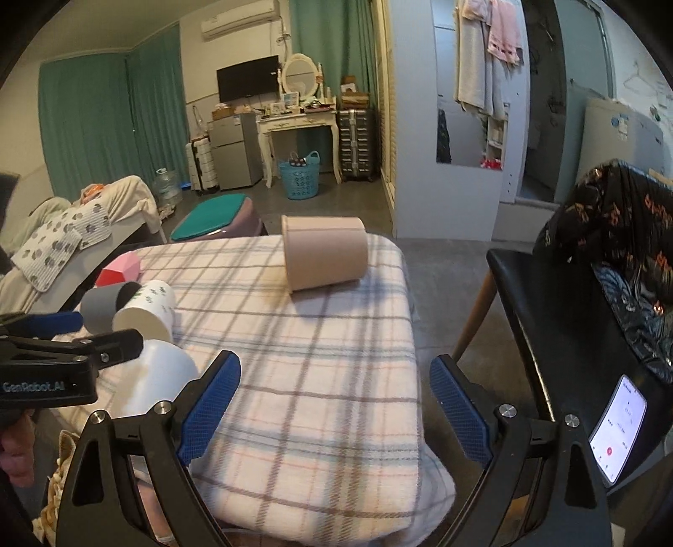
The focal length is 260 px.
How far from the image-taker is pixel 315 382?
0.677 feet

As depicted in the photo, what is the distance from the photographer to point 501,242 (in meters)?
1.369

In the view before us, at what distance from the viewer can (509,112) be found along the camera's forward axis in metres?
0.917

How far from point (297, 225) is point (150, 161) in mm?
3998

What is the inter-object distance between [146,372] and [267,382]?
0.105 meters

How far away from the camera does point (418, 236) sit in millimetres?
1431

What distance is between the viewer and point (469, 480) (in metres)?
0.461

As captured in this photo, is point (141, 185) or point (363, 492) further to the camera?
point (141, 185)

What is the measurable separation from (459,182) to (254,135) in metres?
2.220

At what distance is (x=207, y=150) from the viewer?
2.335 m

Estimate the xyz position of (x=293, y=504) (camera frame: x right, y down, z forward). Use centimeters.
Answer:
(-2.9, 15.5, 12.1)

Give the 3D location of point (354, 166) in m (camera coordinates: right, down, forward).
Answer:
(0.165, -0.999, 2.292)

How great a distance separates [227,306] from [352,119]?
7.335 feet

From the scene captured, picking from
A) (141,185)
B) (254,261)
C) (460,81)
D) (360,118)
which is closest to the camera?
(254,261)

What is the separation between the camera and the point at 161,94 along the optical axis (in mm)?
2210

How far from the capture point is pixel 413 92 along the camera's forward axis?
96.4cm

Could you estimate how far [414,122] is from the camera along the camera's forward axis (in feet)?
3.458

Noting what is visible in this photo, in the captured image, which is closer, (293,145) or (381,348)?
(381,348)

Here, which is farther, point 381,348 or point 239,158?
point 239,158

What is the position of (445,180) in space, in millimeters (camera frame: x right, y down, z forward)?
(562, -489, 1206)

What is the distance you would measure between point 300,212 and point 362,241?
1668 millimetres

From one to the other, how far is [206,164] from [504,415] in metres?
3.029

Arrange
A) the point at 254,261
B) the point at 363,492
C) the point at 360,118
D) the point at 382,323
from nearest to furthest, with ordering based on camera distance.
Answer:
1. the point at 363,492
2. the point at 382,323
3. the point at 254,261
4. the point at 360,118
